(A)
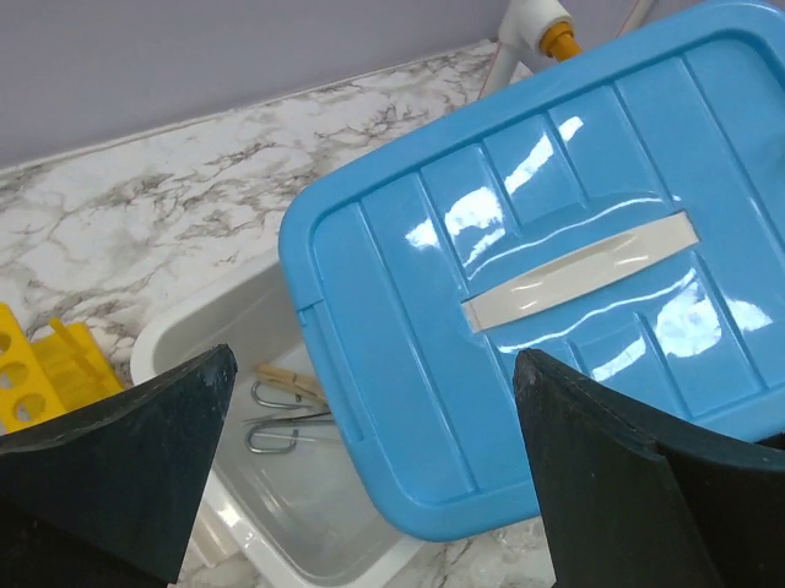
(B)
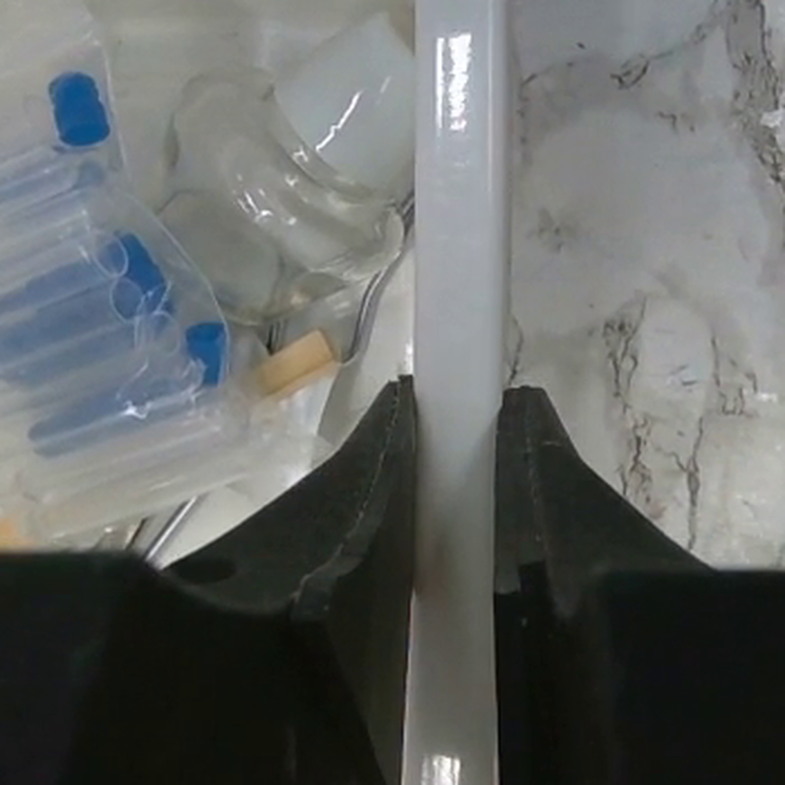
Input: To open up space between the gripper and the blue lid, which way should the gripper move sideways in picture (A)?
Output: Left.
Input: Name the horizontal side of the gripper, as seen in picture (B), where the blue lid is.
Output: Left.
